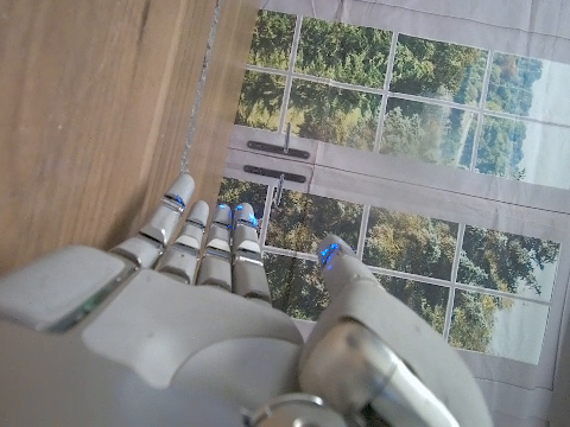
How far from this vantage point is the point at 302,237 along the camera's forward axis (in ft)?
1.75

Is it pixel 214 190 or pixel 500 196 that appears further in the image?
pixel 500 196

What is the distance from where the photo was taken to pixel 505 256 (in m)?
0.58

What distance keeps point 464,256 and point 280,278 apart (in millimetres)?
374

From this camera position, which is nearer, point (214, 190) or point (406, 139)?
point (214, 190)

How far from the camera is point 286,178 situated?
1.755 feet

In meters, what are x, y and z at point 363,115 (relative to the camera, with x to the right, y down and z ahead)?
(0.155, -0.181, 0.563)

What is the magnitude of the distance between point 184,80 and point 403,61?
515mm

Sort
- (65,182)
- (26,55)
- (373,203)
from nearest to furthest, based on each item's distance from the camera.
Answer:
(26,55) < (65,182) < (373,203)

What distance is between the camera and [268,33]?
55.2 cm

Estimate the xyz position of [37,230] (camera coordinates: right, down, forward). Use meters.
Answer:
(-0.096, 0.006, 0.093)

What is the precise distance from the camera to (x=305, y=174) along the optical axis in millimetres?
540

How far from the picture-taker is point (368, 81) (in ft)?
1.86

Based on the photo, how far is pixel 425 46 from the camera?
583 millimetres

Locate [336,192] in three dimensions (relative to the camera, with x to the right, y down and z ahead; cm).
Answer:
(10.0, -3.7, 54.8)

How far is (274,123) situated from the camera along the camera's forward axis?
0.54 meters

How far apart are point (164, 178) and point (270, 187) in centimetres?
32.5

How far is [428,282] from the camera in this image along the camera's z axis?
0.56 meters

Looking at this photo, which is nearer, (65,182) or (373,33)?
(65,182)

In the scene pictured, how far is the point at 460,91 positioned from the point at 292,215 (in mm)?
411

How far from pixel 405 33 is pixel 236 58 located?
14.70 inches

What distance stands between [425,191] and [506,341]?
324mm

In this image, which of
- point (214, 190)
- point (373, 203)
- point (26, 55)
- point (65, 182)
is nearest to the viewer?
point (26, 55)
